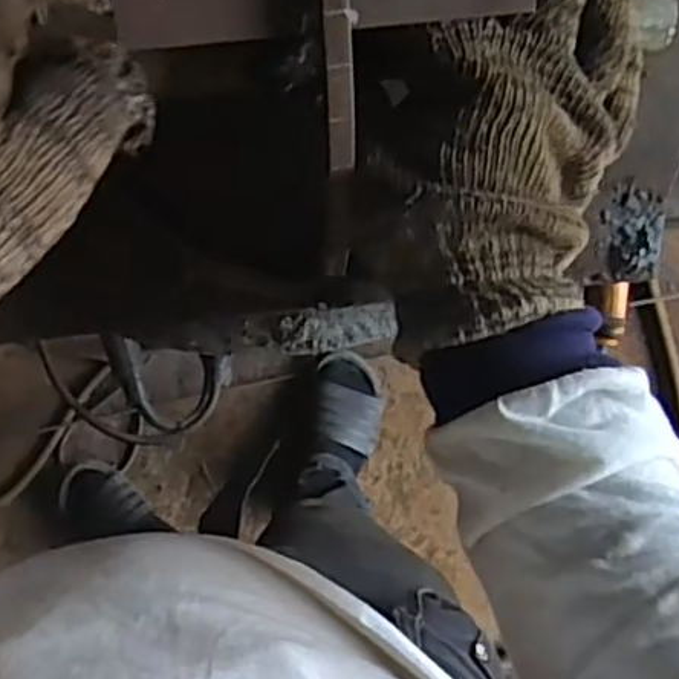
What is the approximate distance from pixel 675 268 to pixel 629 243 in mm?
956

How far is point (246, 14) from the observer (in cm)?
31.1

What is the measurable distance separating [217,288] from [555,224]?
0.515ft

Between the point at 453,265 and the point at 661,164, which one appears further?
the point at 661,164

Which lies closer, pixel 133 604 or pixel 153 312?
pixel 133 604

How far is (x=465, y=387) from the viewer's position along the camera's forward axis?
0.341 metres

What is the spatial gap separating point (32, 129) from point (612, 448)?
21.4 centimetres

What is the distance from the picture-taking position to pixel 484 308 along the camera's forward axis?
0.324m

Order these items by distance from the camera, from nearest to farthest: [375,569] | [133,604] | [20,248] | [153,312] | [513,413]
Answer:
1. [20,248]
2. [133,604]
3. [513,413]
4. [153,312]
5. [375,569]

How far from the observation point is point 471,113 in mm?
317

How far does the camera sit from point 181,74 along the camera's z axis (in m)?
0.349

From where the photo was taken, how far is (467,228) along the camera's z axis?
323mm

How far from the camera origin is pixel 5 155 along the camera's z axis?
240mm

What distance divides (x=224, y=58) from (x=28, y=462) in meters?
1.007

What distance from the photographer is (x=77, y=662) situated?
24.7cm

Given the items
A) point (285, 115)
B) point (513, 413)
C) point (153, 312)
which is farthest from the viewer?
point (153, 312)

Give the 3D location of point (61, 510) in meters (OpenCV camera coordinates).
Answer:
(-0.385, 0.236, 1.198)

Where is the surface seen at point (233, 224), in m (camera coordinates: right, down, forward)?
(-0.048, -0.051, 0.390)

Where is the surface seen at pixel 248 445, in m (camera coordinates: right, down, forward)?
(-0.128, 0.147, 1.223)

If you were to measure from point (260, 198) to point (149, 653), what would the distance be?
202 millimetres

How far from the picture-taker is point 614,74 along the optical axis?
0.348 metres

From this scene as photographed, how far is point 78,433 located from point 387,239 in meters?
1.000

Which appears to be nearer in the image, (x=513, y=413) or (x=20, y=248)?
(x=20, y=248)
